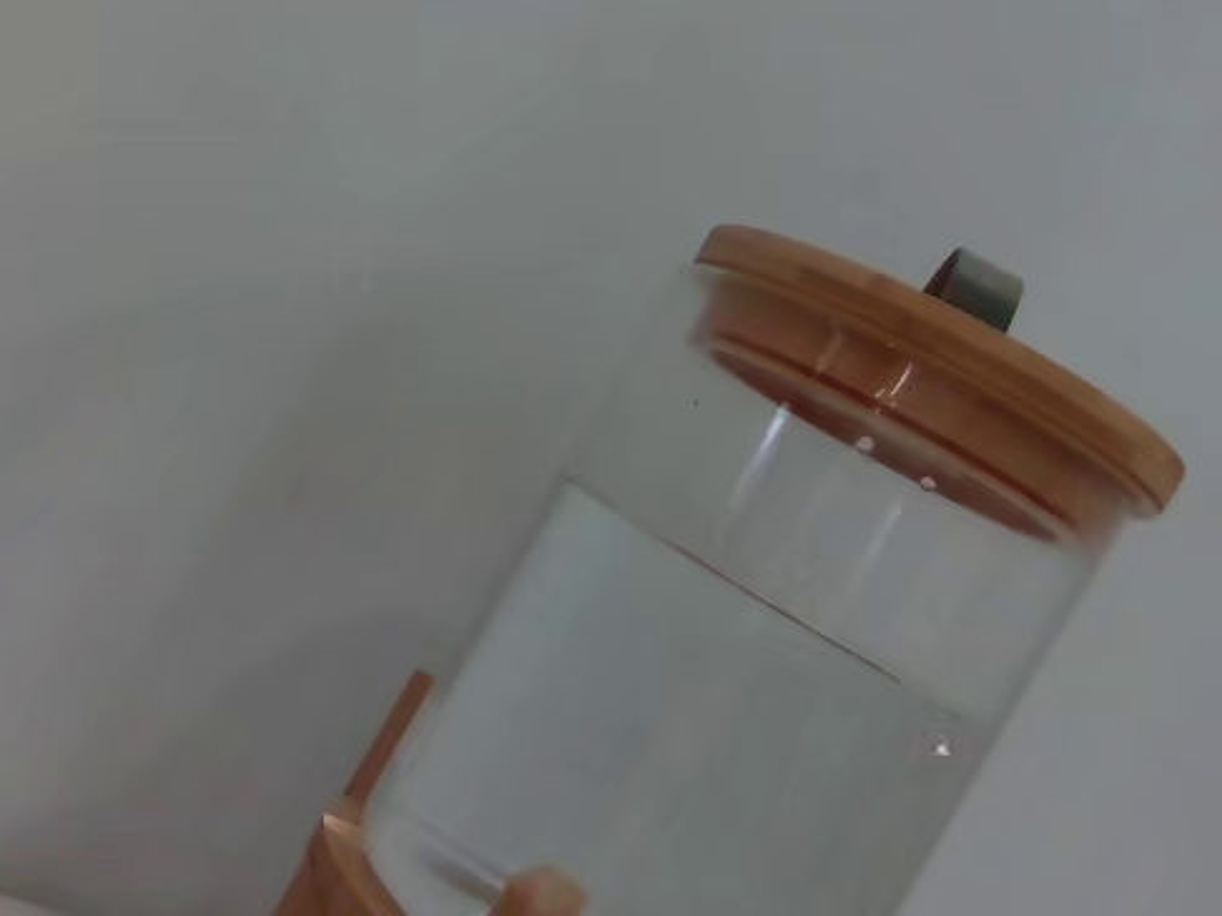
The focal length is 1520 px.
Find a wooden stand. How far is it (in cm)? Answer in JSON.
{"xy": [337, 912], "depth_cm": 43.5}
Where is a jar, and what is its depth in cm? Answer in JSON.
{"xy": [834, 510], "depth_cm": 40.3}
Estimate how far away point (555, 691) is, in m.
0.421
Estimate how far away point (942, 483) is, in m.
0.398
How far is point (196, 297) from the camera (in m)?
0.517
